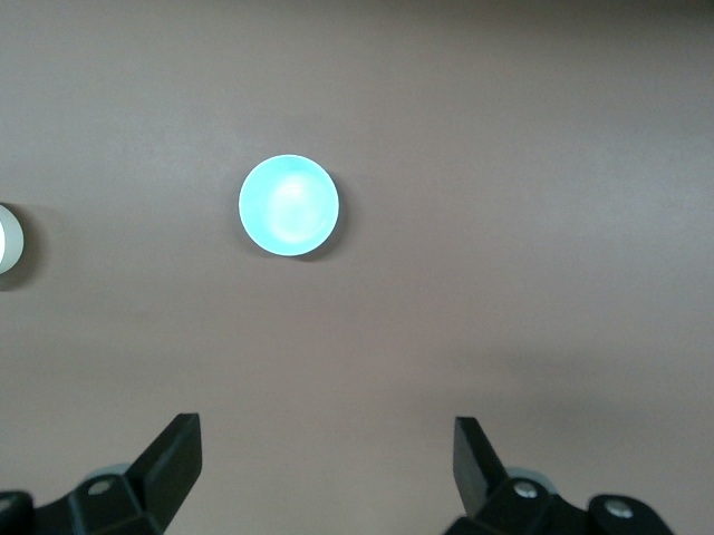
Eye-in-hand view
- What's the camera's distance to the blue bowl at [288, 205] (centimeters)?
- 55.9 centimeters.
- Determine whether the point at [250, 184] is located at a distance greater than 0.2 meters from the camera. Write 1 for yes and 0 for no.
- 1
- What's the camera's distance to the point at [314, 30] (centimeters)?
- 54.0 centimeters.
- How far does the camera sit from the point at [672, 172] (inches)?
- 21.3 inches.
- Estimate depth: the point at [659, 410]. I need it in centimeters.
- 56.7 centimeters.
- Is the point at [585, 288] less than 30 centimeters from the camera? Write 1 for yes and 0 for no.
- 0
